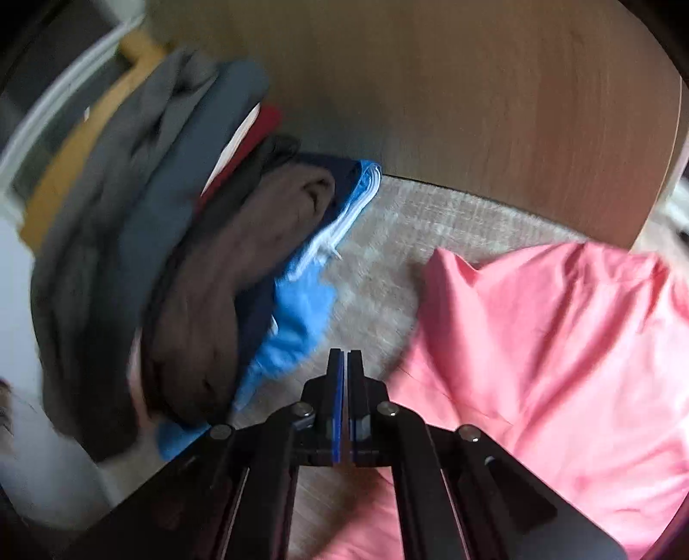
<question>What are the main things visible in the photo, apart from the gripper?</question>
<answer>Pink fabric, a pile of clothes, a wooden panel</answer>
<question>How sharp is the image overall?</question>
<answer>Somewhat blurry</answer>
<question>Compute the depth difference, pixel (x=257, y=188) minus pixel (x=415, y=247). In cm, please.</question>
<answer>About -6.2 centimetres.</answer>
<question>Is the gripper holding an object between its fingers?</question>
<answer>No, it does not appear to be holding anything</answer>
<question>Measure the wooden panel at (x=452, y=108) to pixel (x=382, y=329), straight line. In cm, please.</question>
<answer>Just about 19.0 centimetres.</answer>
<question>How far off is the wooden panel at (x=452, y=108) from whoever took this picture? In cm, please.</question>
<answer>Somewhere near 16.4 centimetres.</answer>
